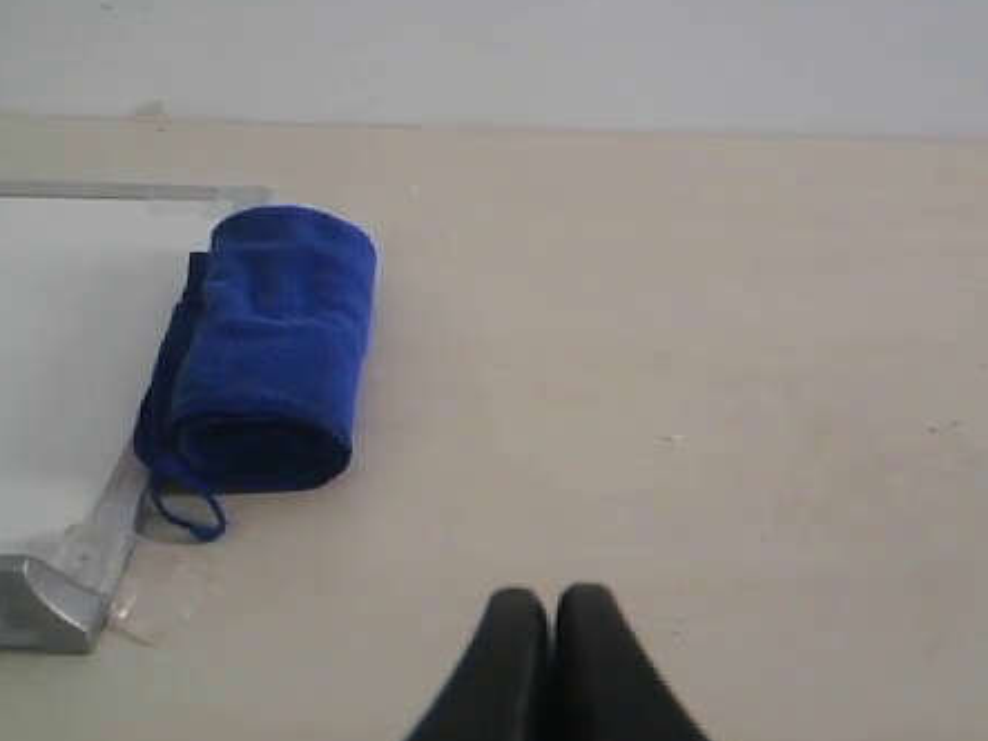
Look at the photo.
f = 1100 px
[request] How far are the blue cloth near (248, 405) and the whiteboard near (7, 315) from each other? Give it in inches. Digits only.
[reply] 7.1
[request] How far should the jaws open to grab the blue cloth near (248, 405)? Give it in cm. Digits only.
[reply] 7.8
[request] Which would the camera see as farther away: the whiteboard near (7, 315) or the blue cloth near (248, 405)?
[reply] whiteboard
